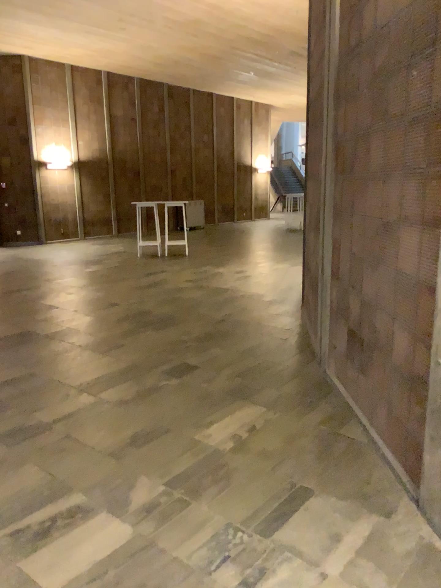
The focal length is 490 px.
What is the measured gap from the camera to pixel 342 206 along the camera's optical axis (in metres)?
3.43

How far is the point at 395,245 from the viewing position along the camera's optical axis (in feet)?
8.23

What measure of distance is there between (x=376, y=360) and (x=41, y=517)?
6.36 ft

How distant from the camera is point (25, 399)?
355 centimetres

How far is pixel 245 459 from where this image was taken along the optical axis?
8.97 ft

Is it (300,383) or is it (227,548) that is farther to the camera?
(300,383)

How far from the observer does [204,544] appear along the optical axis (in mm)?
2098

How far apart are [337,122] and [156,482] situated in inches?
105

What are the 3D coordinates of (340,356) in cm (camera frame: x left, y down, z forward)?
(-87, 47, 355)

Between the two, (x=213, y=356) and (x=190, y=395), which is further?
(x=213, y=356)

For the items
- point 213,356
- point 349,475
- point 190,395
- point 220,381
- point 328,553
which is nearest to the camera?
point 328,553

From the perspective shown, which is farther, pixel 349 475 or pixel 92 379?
pixel 92 379

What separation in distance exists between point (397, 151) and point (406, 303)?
2.51 feet

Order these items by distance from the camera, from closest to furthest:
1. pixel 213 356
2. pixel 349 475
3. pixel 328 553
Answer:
1. pixel 328 553
2. pixel 349 475
3. pixel 213 356

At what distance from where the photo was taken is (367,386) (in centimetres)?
295

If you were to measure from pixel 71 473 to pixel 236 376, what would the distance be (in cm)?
159

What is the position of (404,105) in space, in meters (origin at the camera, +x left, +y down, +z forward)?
(-0.88, -0.90, 2.34)

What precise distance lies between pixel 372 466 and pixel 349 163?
1.90 m

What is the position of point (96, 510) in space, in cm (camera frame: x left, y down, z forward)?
(60, 104, 233)

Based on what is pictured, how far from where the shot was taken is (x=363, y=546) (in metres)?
2.06

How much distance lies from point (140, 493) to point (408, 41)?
8.35 ft

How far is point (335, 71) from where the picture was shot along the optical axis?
3465 mm

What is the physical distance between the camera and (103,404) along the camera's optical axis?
11.3 feet
